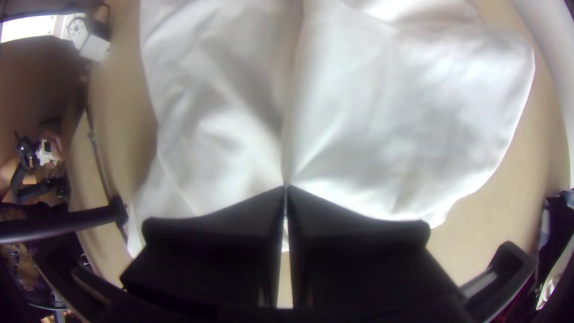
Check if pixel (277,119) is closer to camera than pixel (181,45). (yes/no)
yes
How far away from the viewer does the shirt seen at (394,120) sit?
5.7 in
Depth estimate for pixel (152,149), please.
8.5 in
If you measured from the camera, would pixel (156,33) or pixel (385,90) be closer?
pixel (385,90)
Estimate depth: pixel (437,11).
5.6 in
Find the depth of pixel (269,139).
6.3 in
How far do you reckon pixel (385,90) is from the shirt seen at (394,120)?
1.0 in
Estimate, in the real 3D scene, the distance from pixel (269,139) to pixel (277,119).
0.7 in
